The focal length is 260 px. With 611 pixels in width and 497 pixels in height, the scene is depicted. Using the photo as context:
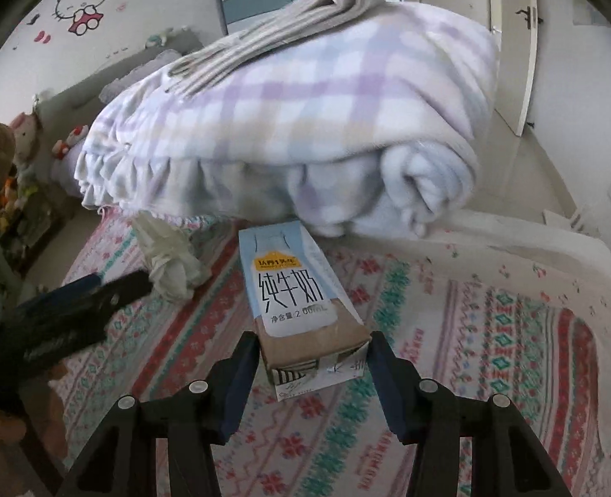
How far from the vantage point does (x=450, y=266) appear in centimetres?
18.3

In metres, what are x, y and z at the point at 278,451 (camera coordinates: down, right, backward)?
(0.117, -0.017, -0.116)

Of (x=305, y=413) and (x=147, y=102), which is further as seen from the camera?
(x=147, y=102)

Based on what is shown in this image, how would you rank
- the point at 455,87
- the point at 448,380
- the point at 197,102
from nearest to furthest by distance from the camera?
the point at 455,87, the point at 448,380, the point at 197,102

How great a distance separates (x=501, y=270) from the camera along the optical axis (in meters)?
0.17

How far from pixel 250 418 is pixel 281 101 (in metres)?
0.20

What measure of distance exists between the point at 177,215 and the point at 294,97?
0.14m

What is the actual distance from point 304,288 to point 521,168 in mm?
1450

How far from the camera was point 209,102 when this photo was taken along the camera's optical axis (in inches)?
7.17

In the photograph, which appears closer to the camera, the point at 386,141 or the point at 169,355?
the point at 386,141

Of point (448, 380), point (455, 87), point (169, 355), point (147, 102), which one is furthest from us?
point (147, 102)

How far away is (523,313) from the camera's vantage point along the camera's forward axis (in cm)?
14.1

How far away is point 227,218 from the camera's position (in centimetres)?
26.0

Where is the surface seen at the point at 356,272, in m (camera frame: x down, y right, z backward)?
(0.018, 0.039, -0.195)

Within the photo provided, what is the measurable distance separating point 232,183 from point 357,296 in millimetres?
127

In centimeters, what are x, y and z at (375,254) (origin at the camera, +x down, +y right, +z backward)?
(0.4, 5.7, -20.2)

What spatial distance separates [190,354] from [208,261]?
0.293ft

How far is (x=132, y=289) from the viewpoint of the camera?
134mm

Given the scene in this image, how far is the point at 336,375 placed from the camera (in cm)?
11.0

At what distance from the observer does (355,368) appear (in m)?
0.11

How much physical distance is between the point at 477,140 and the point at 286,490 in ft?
0.74

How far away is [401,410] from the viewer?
0.06 metres

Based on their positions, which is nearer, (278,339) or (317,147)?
(278,339)
